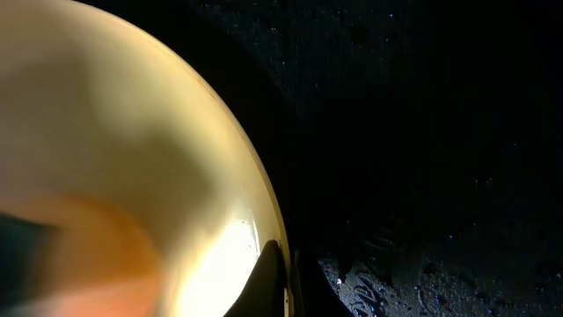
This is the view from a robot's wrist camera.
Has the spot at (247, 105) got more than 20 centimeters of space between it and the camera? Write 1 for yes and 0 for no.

0

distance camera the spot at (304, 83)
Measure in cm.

About 9.6 centimeters.

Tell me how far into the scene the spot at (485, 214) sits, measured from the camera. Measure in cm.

Around 9.0 centimeters.

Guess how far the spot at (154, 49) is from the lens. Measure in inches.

Roughly 3.9 inches.

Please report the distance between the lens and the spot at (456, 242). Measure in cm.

Estimated at 9.3 centimeters.

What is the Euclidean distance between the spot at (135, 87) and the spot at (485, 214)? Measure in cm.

12.6 centimeters

